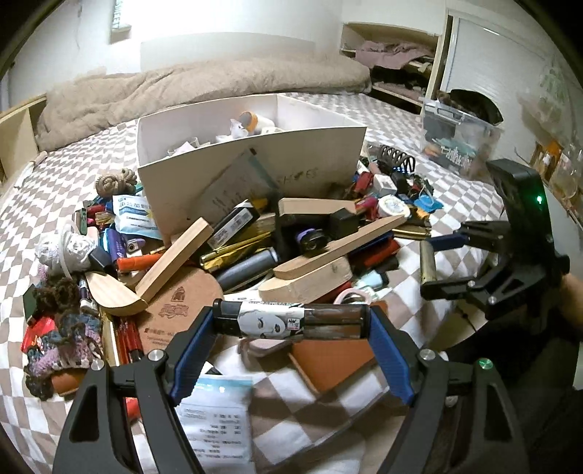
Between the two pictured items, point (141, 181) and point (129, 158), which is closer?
point (141, 181)

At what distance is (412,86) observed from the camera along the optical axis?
41.62 inches

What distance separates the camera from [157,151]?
0.355 m

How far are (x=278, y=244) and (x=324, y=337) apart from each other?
13.8 centimetres

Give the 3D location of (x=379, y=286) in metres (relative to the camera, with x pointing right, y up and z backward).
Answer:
(0.095, -0.038, -0.220)

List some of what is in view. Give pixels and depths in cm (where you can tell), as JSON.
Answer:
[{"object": "round cork coaster", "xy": [182, 302], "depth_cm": 17.4}, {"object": "dark lighter", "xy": [291, 321], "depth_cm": 10.5}, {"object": "white sachet", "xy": [215, 412], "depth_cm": 12.0}, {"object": "checked bedcover", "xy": [43, 175]}]

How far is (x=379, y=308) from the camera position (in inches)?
4.17

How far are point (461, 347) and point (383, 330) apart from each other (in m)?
0.336

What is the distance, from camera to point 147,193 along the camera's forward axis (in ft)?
0.576

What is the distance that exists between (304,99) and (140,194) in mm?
921

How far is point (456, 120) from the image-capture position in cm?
42.2

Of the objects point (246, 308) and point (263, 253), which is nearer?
point (246, 308)

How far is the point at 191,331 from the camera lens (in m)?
0.089

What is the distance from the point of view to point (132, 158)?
0.422 metres

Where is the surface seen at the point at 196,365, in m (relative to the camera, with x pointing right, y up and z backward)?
(-0.040, -0.050, -0.082)

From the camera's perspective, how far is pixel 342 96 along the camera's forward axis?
1.082 m

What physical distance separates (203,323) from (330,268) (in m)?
0.122

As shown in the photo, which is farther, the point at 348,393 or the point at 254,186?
the point at 254,186
